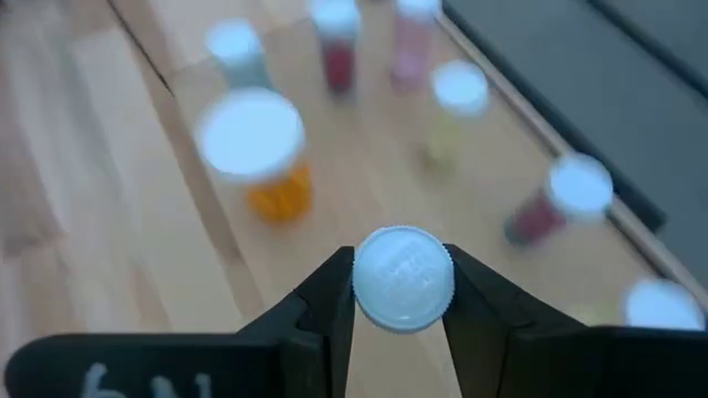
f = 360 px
The cap at x=404, y=272 is at a depth of 9 centimetres.
The distance from the pink vial at x=409, y=72 to the cap at x=404, y=272 is 18 centimetres.
Relative to the camera, the pink vial at x=409, y=72 sits at a depth of 24 centimetres.
